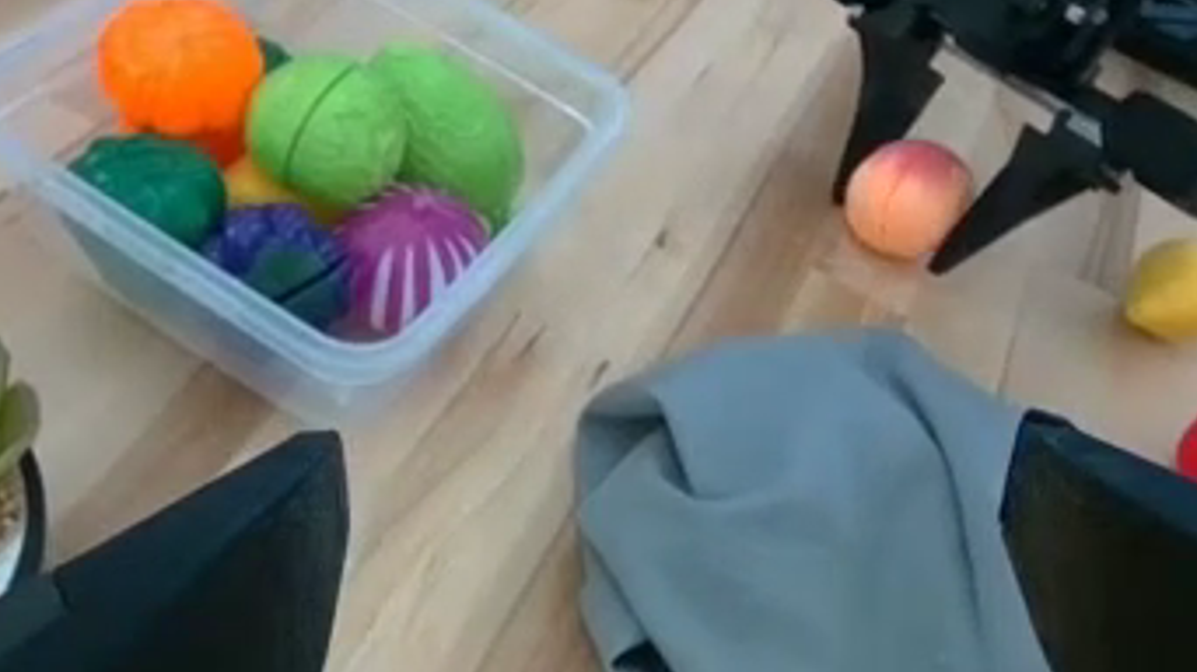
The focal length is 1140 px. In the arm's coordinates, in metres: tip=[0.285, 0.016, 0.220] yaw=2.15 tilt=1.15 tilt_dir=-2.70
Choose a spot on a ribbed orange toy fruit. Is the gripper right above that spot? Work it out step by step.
Ribbed orange toy fruit: pixel (176, 54)
Where the gripper would land: below the picture
Offset right in the picture ≈ -0.096 m
Offset up in the picture ≈ 0.244 m
Picture right, in the arm's axes = (cos(yaw), sin(yaw)) = (cos(2.15), sin(2.15)) = (-0.547, 0.837)
Picture up, in the arm's axes = (-sin(yaw), cos(yaw)) = (-0.837, -0.547)
Move = offset right × picture right + offset up × picture up = -0.096 × (-0.547, 0.837) + 0.244 × (-0.837, -0.547) = (-0.152, -0.214) m
Goal = tip + move = (0.285, 0.016) + (-0.152, -0.214) = (0.133, -0.198) m
Length of the move = √((-0.152)² + (-0.214)²) = 0.262 m
Lined up (within 0.02 m)? 0.262 ≥ 0.02, so no
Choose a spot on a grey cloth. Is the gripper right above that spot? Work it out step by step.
Grey cloth: pixel (806, 610)
Where the gripper would land: below the picture
Offset right in the picture ≈ 0.112 m
Offset up in the picture ≈ 0.095 m
Picture right, in the arm's axes = (cos(yaw), sin(yaw)) = (cos(2.15), sin(2.15)) = (-0.547, 0.837)
Picture up, in the arm's axes = (-sin(yaw), cos(yaw)) = (-0.837, -0.547)
Move = offset right × picture right + offset up × picture up = 0.112 × (-0.547, 0.837) + 0.095 × (-0.837, -0.547) = (-0.141, 0.042) m
Goal = tip + move = (0.285, 0.016) + (-0.141, 0.042) = (0.144, 0.058) m
Length of the move = √((-0.141)² + 0.042²) = 0.147 m
Lined up (within 0.02 m)? 0.147 ≥ 0.02, so no
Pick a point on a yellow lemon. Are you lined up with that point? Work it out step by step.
Yellow lemon: pixel (1188, 285)
Where the gripper would land: below the picture
Offset right in the picture ≈ 0.312 m
Offset up in the picture ≈ 0.268 m
Picture right, in the arm's axes = (cos(yaw), sin(yaw)) = (cos(2.15), sin(2.15)) = (-0.547, 0.837)
Picture up, in the arm's axes = (-sin(yaw), cos(yaw)) = (-0.837, -0.547)
Move = offset right × picture right + offset up × picture up = 0.312 × (-0.547, 0.837) + 0.268 × (-0.837, -0.547) = (-0.395, 0.115) m
Goal = tip + move = (0.285, 0.016) + (-0.395, 0.115) = (-0.110, 0.131) m
Length of the move = √((-0.395)² + 0.115²) = 0.411 m
Lined up (within 0.02 m)? 0.411 ≥ 0.02, so no
